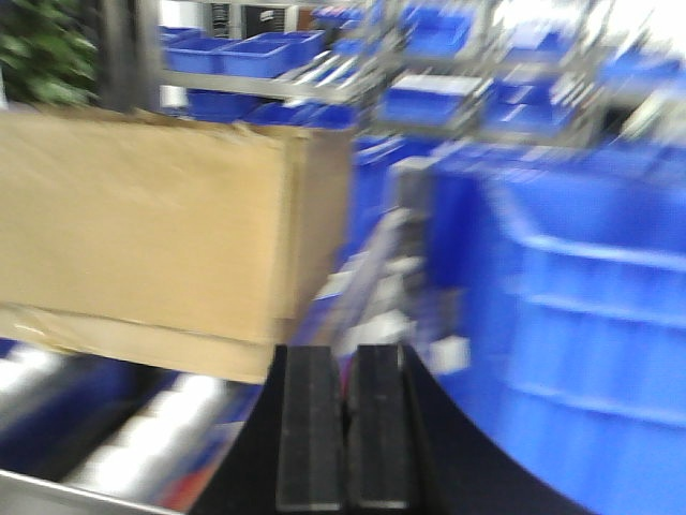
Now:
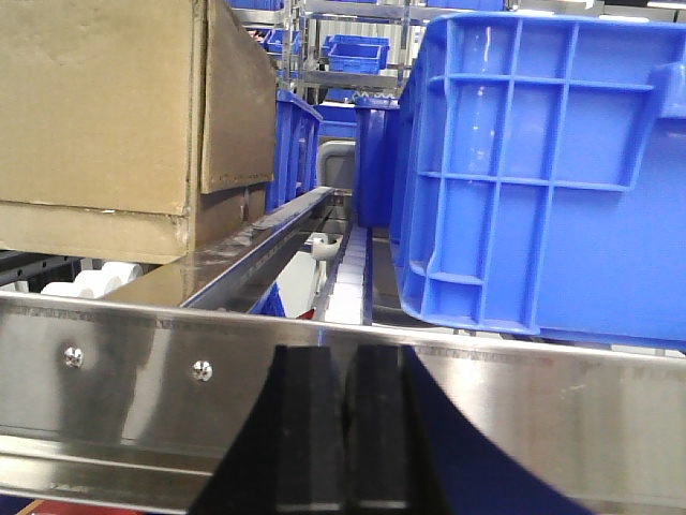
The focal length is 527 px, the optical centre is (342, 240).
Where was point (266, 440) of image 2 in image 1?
on the gripper
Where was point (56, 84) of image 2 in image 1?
[153, 219]
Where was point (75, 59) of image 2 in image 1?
[171, 198]
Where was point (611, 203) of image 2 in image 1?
out of view
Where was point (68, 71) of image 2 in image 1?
[164, 208]
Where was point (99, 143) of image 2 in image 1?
[189, 273]
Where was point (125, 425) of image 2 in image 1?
out of view
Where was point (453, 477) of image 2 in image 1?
on the gripper
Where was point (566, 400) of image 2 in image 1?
out of view
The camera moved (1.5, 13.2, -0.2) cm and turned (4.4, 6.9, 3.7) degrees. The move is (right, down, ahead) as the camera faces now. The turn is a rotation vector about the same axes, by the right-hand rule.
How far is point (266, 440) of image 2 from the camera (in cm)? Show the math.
Same point in image 1: it moves with the camera, so can't triangulate
Estimated depth ≈ 8.1 cm
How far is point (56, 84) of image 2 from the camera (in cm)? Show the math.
Same point in image 1: (153, 219)
Lens distortion: small
Corrected for the turn = (153, 219) rotated by (-4.4, -6.9, -3.7) degrees = (78, 275)
Parallax in y = 275 - 84 = 191 px
Pixels from centre = 275 - 240 = 35 px
Depth = (focal length · move down - pixels from centre · move ahead) / parallax = (527 · 13.2 - 35 · (-0.2)) / 191 = (6956.4 - (-7)) / 191 = 6963.4 / 191 = 36.5 cm
